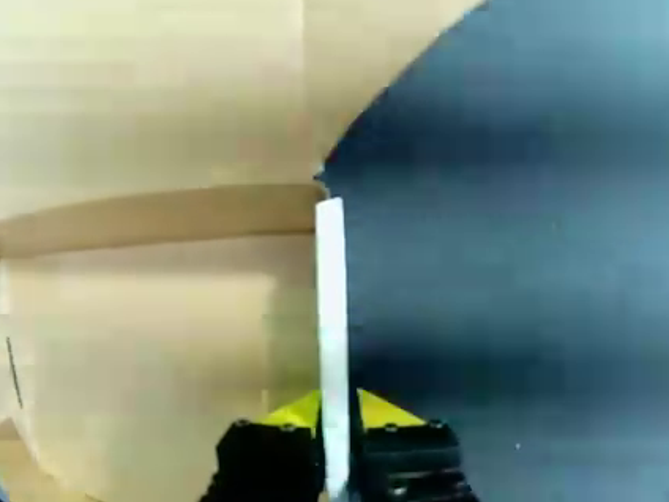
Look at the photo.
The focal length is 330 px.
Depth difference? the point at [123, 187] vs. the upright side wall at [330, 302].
2.1 cm

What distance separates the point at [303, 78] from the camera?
11.5 cm

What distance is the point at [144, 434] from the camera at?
11.1 cm

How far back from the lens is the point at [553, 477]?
10.5 cm

